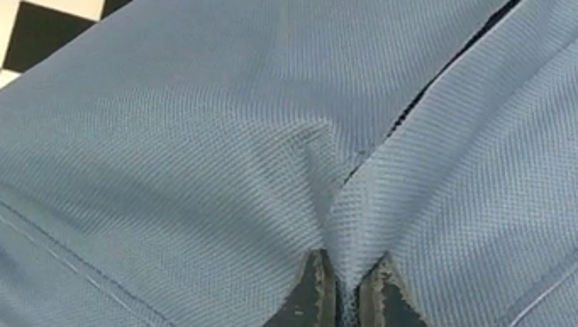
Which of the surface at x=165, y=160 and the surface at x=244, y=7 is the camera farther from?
the surface at x=244, y=7
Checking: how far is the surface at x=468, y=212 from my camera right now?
6.3 inches or so.
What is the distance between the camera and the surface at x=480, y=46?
6.3 inches, roughly.
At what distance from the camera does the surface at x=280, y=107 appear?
It's about 6.3 inches away.
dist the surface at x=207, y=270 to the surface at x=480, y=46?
Somewhere around 3.1 inches.
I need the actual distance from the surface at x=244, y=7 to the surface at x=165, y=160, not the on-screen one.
Around 2.1 inches.
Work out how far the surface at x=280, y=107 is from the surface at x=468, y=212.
That's roughly 1.9 inches.
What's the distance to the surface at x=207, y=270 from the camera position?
I'd estimate 6.5 inches.
